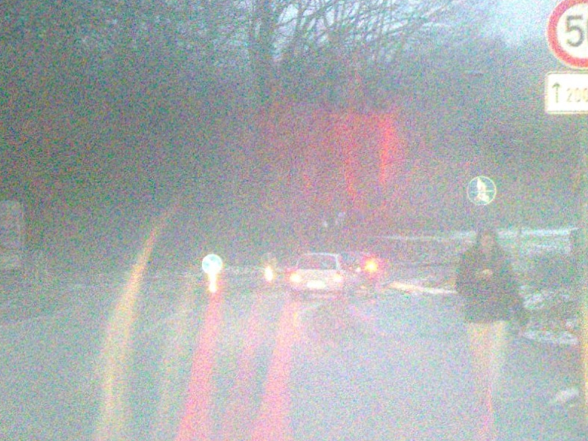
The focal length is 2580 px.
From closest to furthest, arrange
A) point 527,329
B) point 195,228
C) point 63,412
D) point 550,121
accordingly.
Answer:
point 550,121
point 527,329
point 63,412
point 195,228

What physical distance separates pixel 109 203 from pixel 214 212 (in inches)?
1342

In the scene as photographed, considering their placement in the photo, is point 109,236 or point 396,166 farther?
point 109,236

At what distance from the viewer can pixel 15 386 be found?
44824 mm

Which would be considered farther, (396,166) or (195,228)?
(195,228)

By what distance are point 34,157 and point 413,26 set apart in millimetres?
25221

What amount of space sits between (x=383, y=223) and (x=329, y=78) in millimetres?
1205

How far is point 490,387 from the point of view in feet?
76.4

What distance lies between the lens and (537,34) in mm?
20188

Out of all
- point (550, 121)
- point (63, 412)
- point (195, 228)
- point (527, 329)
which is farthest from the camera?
point (195, 228)

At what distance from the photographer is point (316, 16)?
66.4 ft

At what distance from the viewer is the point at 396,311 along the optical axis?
20.2 meters

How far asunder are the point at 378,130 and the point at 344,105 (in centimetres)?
34

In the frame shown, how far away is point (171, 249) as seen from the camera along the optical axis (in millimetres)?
78900

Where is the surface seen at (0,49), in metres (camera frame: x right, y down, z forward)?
(-5.08, -2.94, 44.67)

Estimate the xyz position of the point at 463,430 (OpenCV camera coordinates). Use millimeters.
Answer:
(1341, 1645, 20429)

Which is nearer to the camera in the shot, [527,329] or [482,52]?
[482,52]

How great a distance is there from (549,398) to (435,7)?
317cm

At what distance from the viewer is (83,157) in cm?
4501

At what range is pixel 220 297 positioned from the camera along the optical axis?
3107 inches

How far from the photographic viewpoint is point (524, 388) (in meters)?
22.9

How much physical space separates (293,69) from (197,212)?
59071mm

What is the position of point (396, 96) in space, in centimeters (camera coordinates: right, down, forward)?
(80, -96, 2023)
